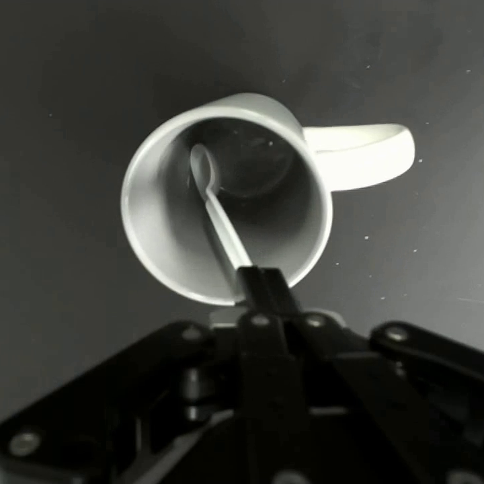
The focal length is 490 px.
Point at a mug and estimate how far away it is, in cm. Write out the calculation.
Position in the image: (333, 158)
Edges: (186, 111), (325, 245)
Size in pixels = √((325 - 186)² + (245 - 111)²) = 193 px
Physical size ≈ 7.4 cm
Distance = focal length × physical size / size in pixels = 490 × 7.4 / 193 = 18.8 cm
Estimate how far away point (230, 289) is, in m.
0.21
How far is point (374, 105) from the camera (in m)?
0.29
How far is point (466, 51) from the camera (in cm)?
26.7
